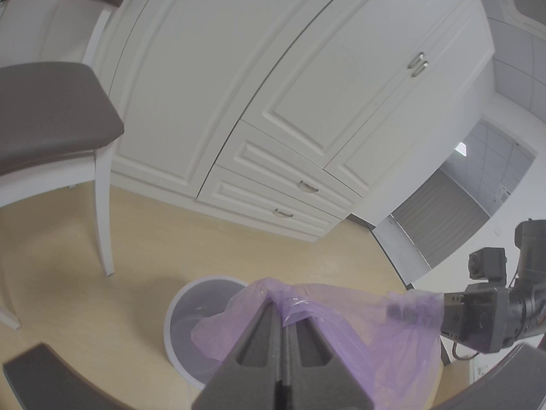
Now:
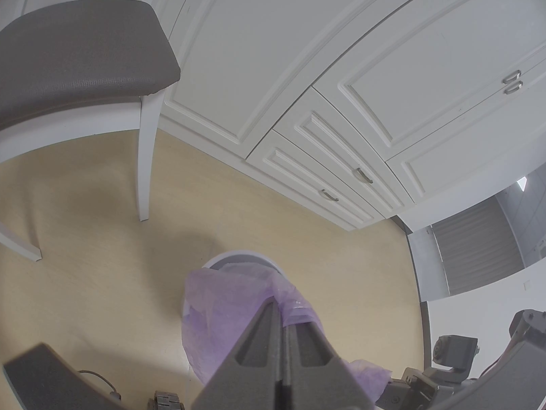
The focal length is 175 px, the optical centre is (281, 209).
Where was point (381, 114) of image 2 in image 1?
[307, 128]
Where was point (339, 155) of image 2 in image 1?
[281, 174]
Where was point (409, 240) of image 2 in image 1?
[375, 234]
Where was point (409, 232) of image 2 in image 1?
[372, 227]
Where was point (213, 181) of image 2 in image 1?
[171, 225]
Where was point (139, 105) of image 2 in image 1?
[93, 158]
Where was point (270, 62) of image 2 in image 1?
[201, 105]
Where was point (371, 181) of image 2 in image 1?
[316, 190]
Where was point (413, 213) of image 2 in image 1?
[366, 207]
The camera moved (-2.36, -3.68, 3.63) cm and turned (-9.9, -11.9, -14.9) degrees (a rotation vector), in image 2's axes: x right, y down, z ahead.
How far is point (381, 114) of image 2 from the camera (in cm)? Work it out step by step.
Match in image 1: (307, 128)
Lens distortion: too large to triangulate
Depth by eye ≈ 45.2 cm
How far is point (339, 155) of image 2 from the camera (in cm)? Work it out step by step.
Match in image 1: (281, 174)
Lens distortion: small
Corrected for the turn = (281, 174) rotated by (9.9, 11.9, 14.9) degrees = (333, 146)
Parallax in y = 146 - 155 = -9 px, too small to triangulate
Depth by eye ≈ 60.0 cm
